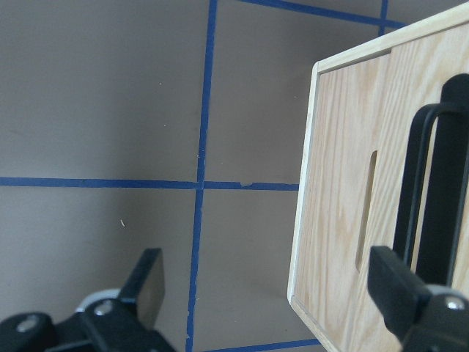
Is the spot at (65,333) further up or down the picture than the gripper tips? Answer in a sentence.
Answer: The spot at (65,333) is further down in the picture.
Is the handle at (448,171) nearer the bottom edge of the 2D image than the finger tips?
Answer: No.
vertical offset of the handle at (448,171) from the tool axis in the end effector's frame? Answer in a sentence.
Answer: It's 26 mm up.
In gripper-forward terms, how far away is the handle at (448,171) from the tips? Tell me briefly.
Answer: Estimated 76 mm.
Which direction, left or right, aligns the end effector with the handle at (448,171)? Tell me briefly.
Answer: Right, no doubt.
